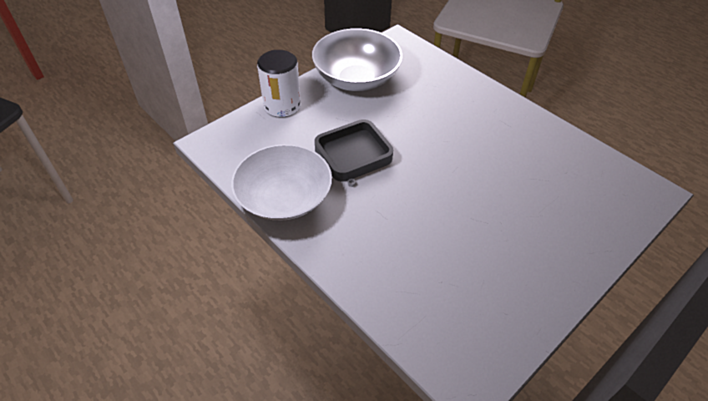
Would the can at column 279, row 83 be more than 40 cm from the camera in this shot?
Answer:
Yes.
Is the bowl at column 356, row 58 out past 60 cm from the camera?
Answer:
Yes.
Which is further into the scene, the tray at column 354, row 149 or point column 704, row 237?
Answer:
It's point column 704, row 237.
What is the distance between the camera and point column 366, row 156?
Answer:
The depth is 98.2 cm.
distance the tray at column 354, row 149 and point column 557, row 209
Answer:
Just about 37.0 cm.
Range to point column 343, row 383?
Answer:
163.9 cm, roughly.
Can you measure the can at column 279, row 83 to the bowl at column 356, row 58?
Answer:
It's about 24.9 cm.
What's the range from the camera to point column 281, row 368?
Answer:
The camera is 166.6 cm from point column 281, row 368.
